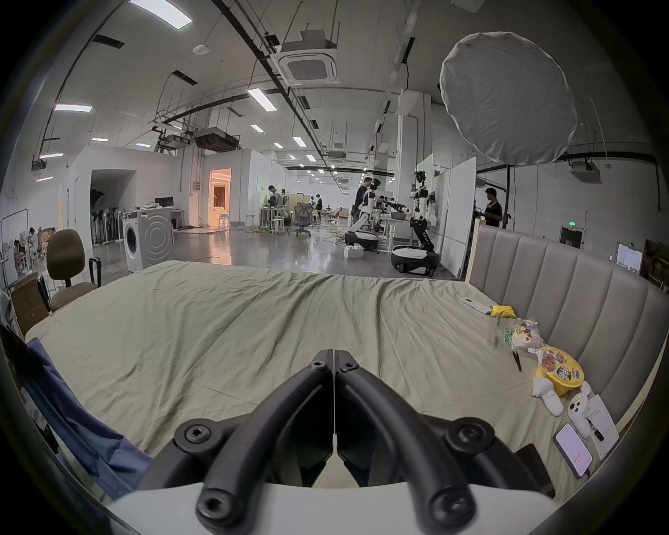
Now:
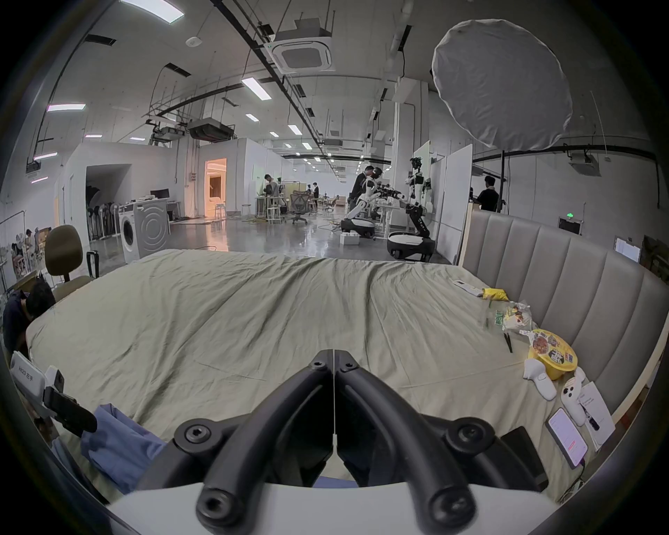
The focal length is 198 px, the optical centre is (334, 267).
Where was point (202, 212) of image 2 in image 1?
[206, 222]
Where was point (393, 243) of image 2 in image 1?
[398, 257]
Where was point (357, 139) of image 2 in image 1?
[360, 151]
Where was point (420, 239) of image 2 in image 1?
[425, 253]
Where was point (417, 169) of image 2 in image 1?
[421, 183]
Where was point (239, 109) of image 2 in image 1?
[244, 120]
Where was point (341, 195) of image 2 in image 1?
[344, 207]
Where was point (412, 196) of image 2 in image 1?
[416, 210]
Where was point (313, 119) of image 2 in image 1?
[317, 131]
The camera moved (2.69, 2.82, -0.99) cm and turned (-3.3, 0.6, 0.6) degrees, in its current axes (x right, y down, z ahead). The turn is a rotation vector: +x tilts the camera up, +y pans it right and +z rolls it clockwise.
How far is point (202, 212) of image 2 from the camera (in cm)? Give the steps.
Match in image 1: (206, 222)
Lens distortion: too large to triangulate
Estimated depth ≈ 629.4 cm
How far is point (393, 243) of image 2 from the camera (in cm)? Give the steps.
Match in image 1: (398, 257)
Lens distortion: small
With the camera's turn undone = (398, 257) rotated by (3.3, -0.6, -0.6) degrees = (396, 245)
Disparity in x = 396 - 393 = 3 px, too small to triangulate
Estimated depth ≈ 277.3 cm
